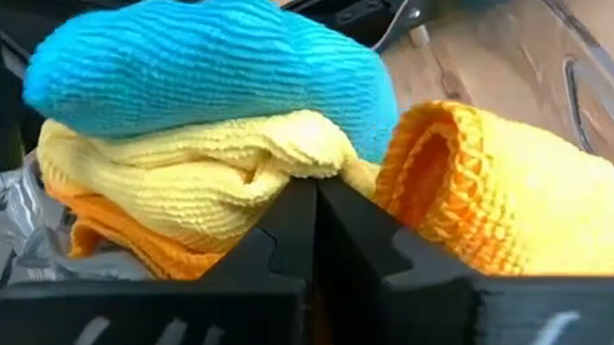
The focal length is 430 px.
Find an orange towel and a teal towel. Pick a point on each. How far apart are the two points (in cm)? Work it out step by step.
Orange towel: at (496, 189), depth ≈ 7.9 cm
Teal towel: at (163, 64), depth ≈ 9.3 cm
Offset in the image plane ≈ 6.9 cm
Depth offset = 9.3 − 7.9 = 1.4 cm
Distance = √(offset in the image plane² + depth offset²) = √(6.9² + 1.4²) = 7.0 cm
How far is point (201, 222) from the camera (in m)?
0.102
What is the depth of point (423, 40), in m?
0.288
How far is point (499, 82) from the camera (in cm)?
24.2
